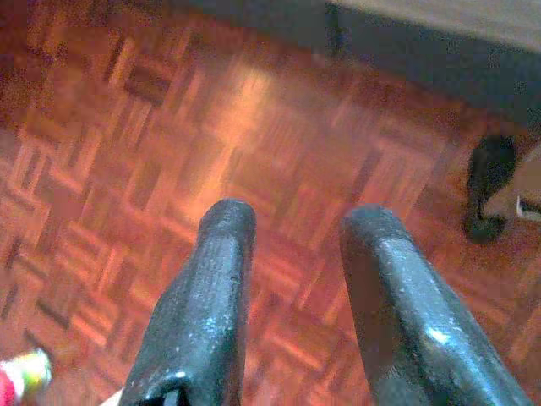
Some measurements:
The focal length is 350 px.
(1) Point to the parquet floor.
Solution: [169, 127]
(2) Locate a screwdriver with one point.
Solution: no screwdriver in this image
